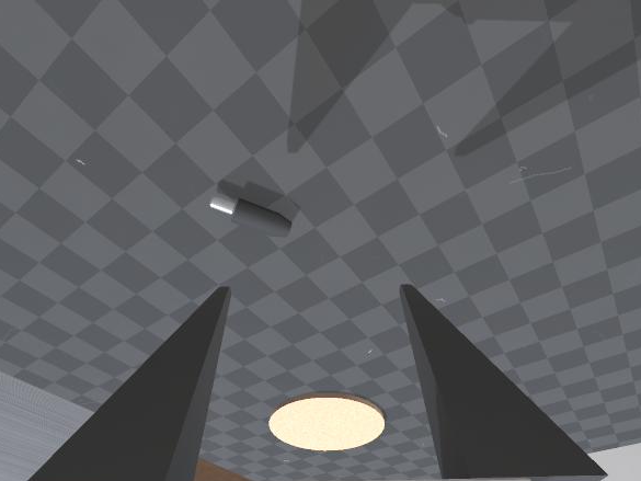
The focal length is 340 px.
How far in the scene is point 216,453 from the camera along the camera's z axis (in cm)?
32.9

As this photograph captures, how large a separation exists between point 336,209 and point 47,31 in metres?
0.123

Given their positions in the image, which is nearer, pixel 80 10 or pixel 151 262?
pixel 80 10

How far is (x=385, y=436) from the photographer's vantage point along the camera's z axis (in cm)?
30.4

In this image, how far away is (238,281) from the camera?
0.189 m

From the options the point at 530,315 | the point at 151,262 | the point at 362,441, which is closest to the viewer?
the point at 151,262

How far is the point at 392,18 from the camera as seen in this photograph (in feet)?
0.387

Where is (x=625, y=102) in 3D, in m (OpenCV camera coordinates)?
(0.115, -0.052, 0.133)

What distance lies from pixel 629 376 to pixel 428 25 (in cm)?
28.3

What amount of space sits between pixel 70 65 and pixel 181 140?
43 mm

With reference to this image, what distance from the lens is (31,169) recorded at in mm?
150

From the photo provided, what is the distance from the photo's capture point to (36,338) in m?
0.220

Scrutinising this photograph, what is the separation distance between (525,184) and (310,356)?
0.163 meters

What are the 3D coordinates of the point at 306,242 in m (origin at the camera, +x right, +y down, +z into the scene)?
(-0.007, 0.001, 0.173)

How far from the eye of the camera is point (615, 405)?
26.8 centimetres

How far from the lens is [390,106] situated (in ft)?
0.441

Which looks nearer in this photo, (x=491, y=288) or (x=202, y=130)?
(x=202, y=130)

